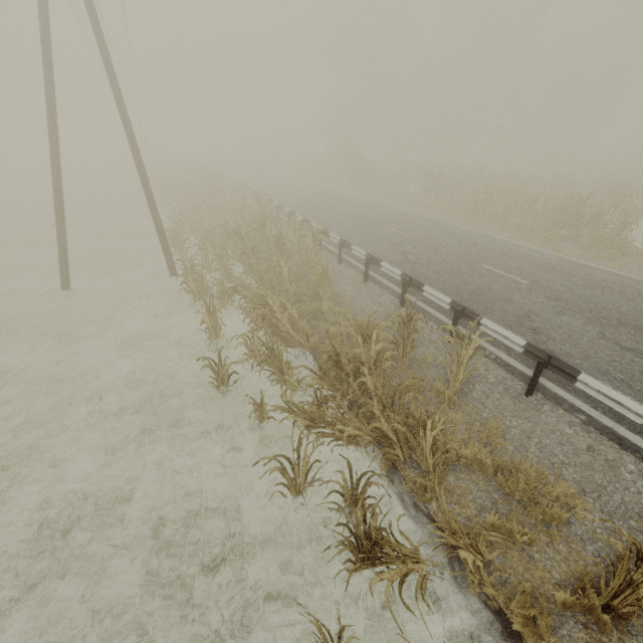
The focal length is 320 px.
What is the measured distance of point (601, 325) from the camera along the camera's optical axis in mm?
7910

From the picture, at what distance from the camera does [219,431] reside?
6809 mm

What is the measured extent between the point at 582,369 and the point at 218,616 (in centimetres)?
771

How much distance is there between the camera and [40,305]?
1185 centimetres

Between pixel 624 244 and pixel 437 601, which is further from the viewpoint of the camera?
pixel 624 244

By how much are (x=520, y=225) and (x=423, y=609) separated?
1704 centimetres

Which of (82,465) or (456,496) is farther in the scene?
(82,465)

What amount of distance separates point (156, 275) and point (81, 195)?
28416mm

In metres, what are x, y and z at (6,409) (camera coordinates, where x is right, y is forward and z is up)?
(-7.39, 7.55, -2.06)

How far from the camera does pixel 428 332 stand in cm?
836

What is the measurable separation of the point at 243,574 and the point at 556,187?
23.6 meters

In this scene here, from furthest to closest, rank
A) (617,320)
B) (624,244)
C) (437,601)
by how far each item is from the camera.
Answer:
(624,244) > (617,320) > (437,601)

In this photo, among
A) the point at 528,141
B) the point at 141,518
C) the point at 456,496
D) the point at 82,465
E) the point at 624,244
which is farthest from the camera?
the point at 528,141

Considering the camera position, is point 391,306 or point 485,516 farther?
point 391,306

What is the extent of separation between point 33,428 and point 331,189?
2503 centimetres

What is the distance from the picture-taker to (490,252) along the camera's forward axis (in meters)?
12.5

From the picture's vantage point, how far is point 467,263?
1159cm

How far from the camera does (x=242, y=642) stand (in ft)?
13.1

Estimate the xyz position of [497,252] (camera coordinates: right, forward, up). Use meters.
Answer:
(6.88, 12.55, 2.69)

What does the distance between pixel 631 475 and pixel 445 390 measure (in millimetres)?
2830

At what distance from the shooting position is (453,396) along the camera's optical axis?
6.39m

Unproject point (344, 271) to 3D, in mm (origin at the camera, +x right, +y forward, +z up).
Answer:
(843, 11992, 1855)

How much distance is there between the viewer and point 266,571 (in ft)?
15.2
